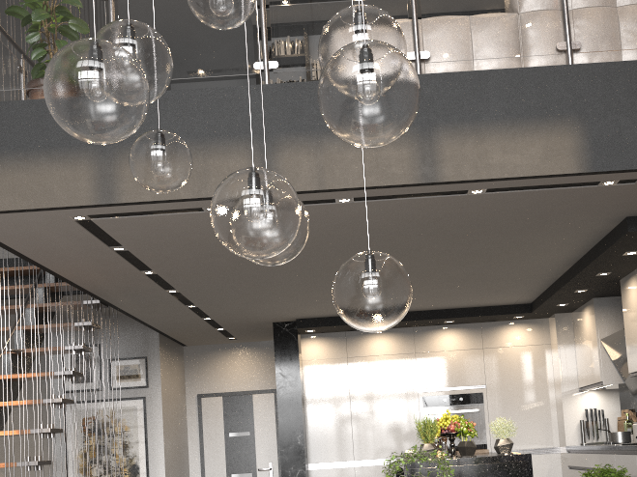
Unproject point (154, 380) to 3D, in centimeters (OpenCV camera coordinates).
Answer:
(-175, 152, 902)

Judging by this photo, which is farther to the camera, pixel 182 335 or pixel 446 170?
pixel 182 335

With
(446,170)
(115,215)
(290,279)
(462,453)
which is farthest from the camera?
(290,279)

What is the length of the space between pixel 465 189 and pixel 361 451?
484 centimetres

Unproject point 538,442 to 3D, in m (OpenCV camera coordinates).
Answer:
(2.36, 2.17, 8.73)

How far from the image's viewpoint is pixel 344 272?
2.44 metres

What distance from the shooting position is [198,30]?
16.2 ft

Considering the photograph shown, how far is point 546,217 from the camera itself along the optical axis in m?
5.38

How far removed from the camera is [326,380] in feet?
29.6

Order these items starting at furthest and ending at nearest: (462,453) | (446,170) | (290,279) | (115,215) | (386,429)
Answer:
(386,429), (290,279), (462,453), (115,215), (446,170)

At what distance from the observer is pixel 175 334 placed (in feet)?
30.6

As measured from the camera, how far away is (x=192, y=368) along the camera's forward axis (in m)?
10.2

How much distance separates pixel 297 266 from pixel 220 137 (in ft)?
6.04

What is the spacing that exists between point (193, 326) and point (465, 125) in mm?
4965

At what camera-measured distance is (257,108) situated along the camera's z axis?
4.73 metres

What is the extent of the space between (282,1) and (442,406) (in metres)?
5.22

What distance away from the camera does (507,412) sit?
348 inches

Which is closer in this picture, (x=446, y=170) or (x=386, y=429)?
(x=446, y=170)

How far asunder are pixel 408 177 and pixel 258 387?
6.06 m

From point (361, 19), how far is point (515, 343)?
7225 mm

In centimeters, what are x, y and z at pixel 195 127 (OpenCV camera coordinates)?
(-65, -57, 472)

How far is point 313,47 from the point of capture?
488 cm

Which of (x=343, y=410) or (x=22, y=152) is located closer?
(x=22, y=152)
